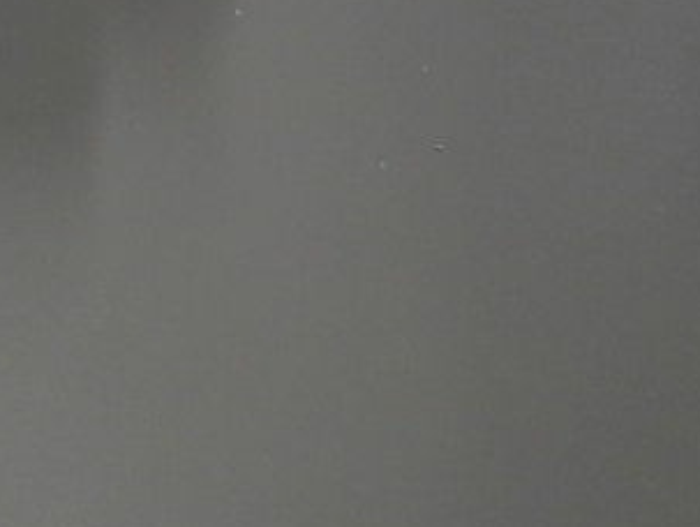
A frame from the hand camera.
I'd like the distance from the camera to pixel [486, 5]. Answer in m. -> approximately 0.400 metres
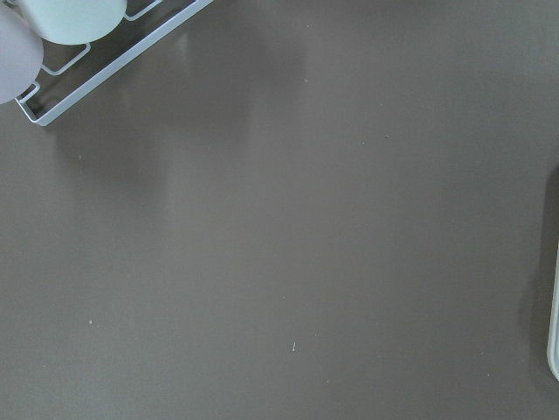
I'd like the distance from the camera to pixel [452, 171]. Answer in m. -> approximately 0.366 metres
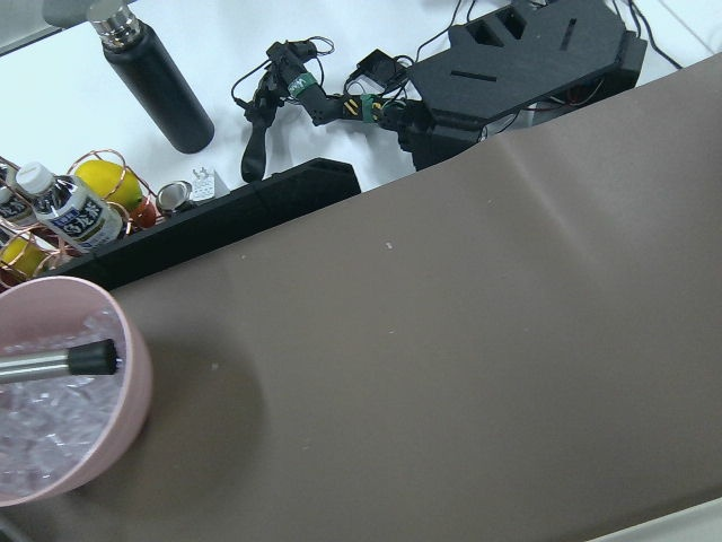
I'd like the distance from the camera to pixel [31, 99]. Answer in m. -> approximately 0.909 metres
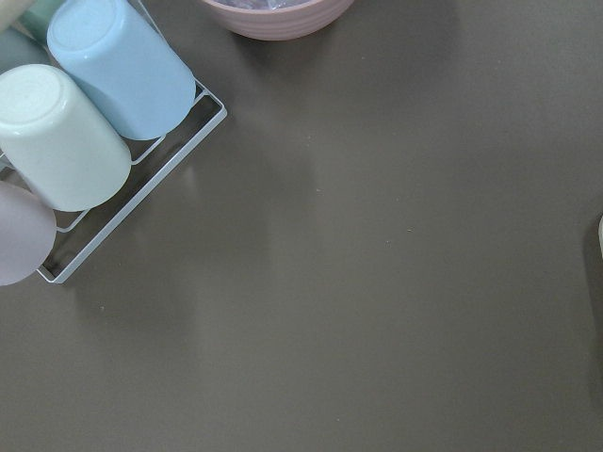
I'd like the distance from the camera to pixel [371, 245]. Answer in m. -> approximately 0.390 metres
